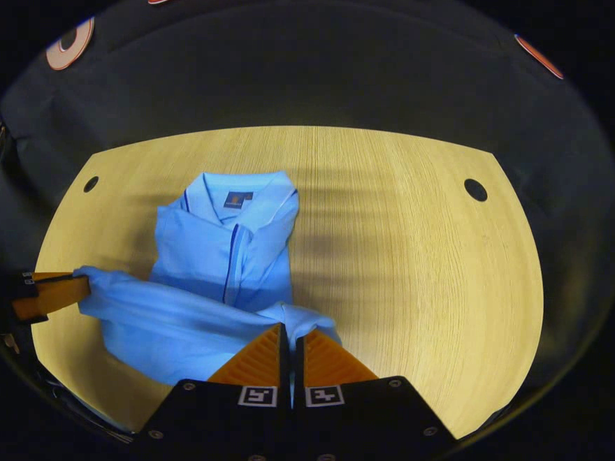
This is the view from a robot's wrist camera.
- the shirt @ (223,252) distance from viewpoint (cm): 25.4
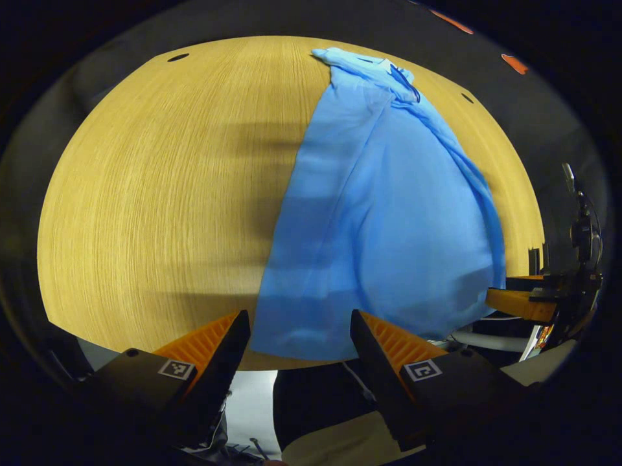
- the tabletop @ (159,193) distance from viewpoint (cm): 16.9
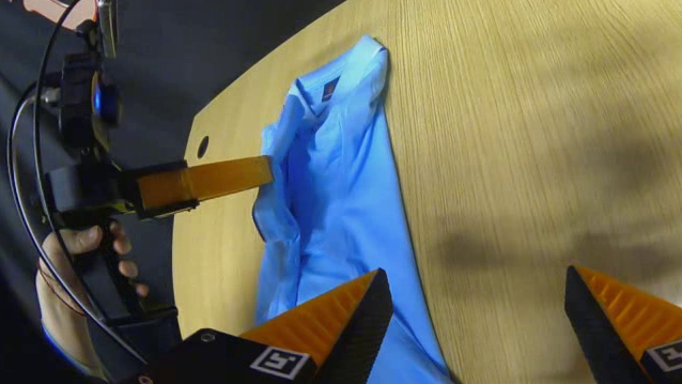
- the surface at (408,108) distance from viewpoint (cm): 31.3
